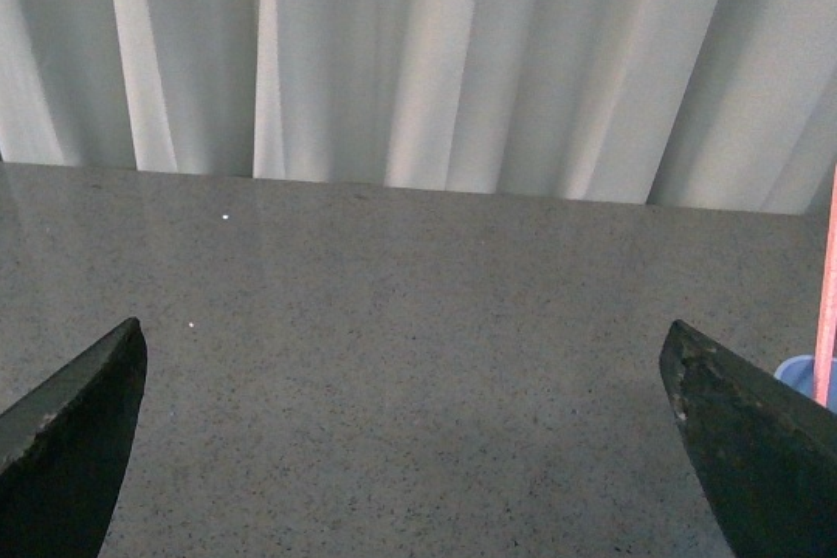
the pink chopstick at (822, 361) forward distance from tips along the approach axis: 163 mm
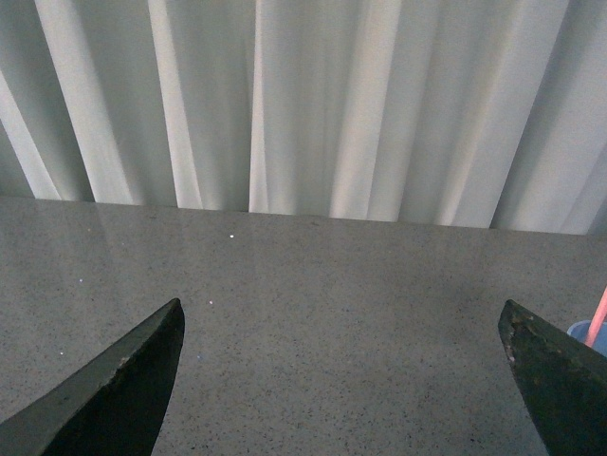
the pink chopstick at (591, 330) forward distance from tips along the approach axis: 157 mm
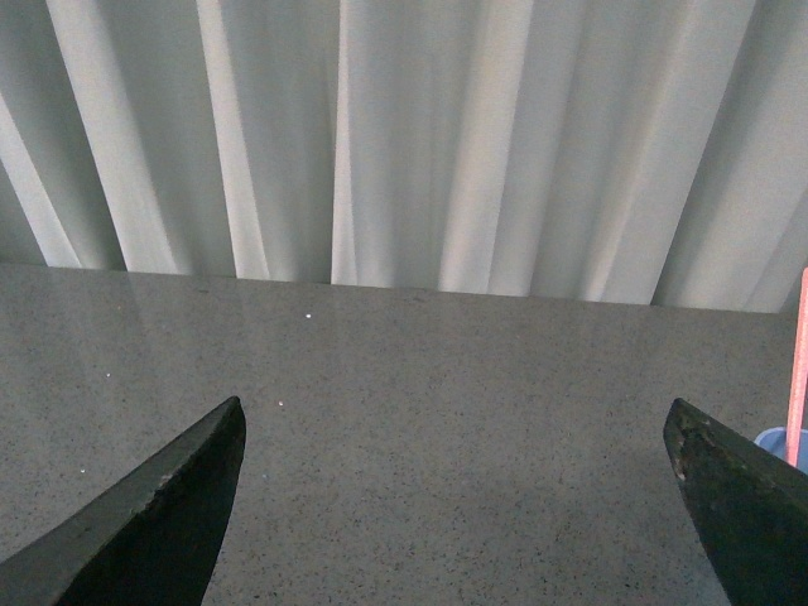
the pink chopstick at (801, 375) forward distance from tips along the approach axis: 164 mm
